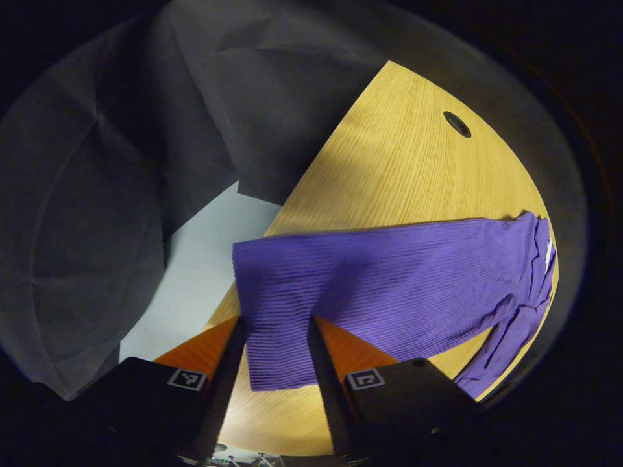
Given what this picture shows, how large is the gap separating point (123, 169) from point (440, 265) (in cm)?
54.0

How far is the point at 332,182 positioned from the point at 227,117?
1.573ft

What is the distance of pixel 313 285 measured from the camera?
5.73 inches

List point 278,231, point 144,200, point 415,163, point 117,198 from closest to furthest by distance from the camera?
point 278,231 < point 415,163 < point 117,198 < point 144,200

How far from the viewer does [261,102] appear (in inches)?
15.98

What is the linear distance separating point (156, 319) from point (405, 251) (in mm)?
995

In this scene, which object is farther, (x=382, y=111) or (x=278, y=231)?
(x=382, y=111)

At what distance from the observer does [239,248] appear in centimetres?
14.1

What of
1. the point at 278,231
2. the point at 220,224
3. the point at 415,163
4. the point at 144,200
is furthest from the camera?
the point at 220,224

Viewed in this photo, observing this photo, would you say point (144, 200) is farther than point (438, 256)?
Yes

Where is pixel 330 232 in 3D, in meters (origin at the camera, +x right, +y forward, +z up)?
(0.014, 0.155, 0.001)

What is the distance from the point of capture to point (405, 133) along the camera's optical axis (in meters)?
0.187

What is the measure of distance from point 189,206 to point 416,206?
77.6 cm

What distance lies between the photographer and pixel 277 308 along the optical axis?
13.7cm

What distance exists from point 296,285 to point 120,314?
29.28 inches

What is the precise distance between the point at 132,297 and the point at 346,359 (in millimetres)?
775

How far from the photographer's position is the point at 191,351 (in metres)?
0.077

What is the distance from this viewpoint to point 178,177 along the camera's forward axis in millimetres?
522

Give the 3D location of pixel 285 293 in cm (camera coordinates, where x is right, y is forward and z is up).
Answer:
(-1.8, 14.1, -4.8)

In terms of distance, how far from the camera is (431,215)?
0.577 feet

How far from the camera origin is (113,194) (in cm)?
27.2

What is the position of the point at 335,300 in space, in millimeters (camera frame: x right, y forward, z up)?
(19, 147, -56)

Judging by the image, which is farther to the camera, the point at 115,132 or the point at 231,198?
the point at 231,198
